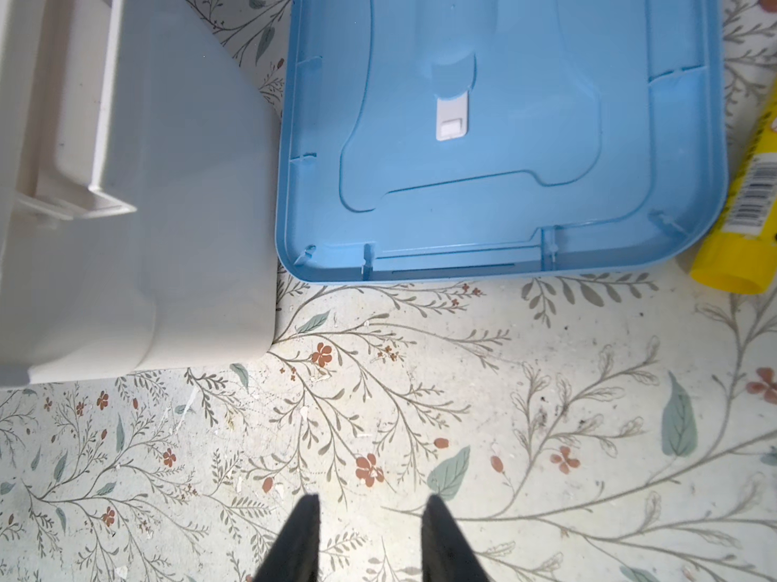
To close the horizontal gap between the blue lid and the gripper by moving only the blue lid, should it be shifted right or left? Left.
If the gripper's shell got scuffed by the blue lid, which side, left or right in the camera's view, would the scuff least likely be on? Left.
